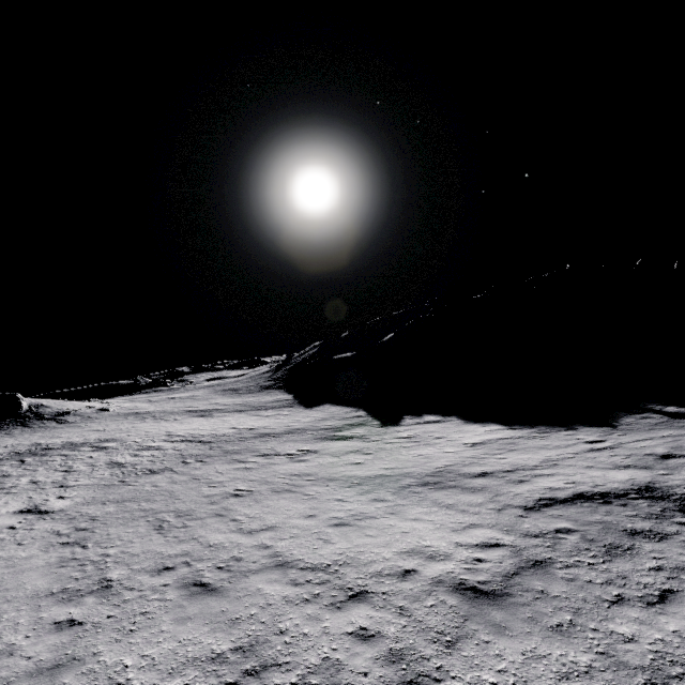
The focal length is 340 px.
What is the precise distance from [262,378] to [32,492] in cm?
5464

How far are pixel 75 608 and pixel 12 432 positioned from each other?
3326 centimetres

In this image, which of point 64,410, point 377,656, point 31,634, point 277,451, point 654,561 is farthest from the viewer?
point 64,410

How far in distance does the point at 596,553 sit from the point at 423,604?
4.39 meters

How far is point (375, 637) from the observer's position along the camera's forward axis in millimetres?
6023

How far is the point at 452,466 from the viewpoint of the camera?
14250 millimetres

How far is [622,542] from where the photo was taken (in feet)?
26.6

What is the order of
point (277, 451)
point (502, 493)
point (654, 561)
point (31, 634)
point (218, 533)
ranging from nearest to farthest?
1. point (31, 634)
2. point (654, 561)
3. point (218, 533)
4. point (502, 493)
5. point (277, 451)

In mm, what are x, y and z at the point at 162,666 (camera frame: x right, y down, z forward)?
(-2995, 5376, 5688)

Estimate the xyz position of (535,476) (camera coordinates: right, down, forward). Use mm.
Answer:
(6919, 4810, 12266)

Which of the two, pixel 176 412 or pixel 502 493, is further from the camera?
pixel 176 412

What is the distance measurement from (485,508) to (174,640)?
8600 millimetres

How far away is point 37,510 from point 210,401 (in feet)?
120

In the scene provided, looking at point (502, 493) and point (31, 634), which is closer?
point (31, 634)

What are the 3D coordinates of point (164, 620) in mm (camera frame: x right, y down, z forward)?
(-3504, 5461, 6734)

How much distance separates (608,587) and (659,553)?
6.15ft

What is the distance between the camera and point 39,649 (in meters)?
6.19

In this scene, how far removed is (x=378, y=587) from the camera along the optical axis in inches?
289

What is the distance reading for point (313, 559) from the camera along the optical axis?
28.0 feet

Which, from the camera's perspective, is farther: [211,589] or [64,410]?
[64,410]

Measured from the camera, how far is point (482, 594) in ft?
22.6

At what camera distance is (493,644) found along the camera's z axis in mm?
5711

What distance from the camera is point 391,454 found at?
1706cm
